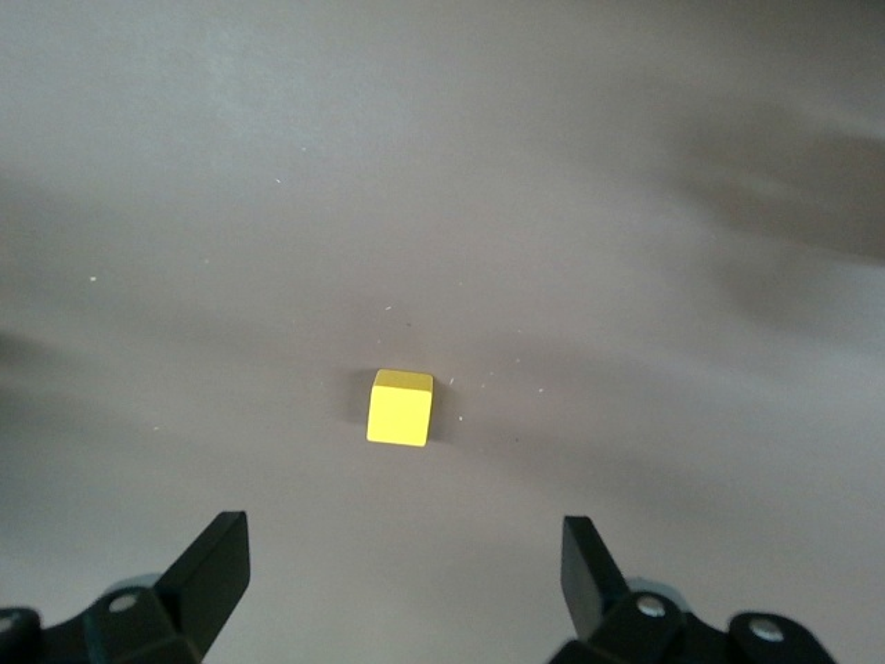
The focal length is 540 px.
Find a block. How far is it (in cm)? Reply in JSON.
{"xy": [400, 407], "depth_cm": 44.3}
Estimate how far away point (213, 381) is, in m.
0.493
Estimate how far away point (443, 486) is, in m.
0.512
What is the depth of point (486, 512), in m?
0.517
